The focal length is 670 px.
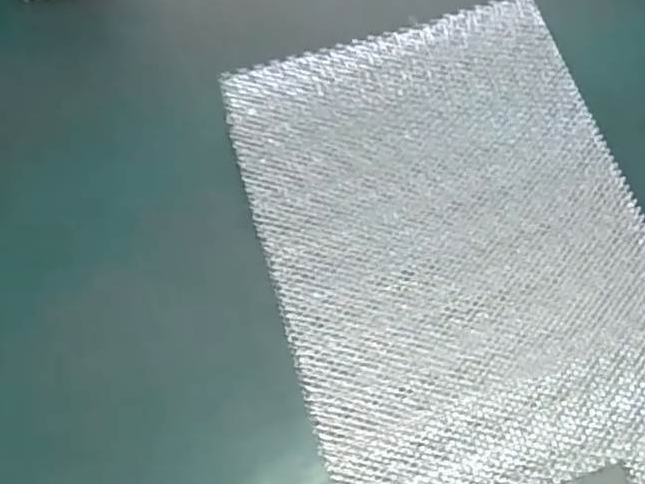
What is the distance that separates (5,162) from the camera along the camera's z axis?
555 mm

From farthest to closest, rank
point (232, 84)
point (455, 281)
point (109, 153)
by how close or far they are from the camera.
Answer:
point (109, 153) > point (232, 84) > point (455, 281)

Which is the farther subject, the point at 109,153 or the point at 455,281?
the point at 109,153

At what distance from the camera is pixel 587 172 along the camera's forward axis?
0.37m

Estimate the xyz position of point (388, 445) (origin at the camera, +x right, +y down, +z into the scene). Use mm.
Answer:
(33, 101, 324)

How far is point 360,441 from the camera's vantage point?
32.7 centimetres

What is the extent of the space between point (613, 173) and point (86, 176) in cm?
39.1

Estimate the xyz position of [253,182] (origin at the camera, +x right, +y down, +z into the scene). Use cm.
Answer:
(-3.4, -3.1, 40.7)

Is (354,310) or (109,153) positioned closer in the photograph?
(354,310)

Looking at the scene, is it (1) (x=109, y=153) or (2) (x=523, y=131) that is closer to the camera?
(2) (x=523, y=131)

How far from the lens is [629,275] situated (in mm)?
335

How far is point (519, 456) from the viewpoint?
30.7cm

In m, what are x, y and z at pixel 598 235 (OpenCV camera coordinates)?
(0.152, -0.005, 0.350)

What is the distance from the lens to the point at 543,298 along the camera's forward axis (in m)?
0.34

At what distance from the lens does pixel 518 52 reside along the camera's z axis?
0.41 m

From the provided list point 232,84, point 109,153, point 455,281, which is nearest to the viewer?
point 455,281

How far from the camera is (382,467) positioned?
1.047 feet

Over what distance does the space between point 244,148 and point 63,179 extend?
201 mm

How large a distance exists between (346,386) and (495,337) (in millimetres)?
81

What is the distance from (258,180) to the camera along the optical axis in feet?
1.34

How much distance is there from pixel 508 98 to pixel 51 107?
35.0cm

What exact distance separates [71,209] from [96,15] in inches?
5.97

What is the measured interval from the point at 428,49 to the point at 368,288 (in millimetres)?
161
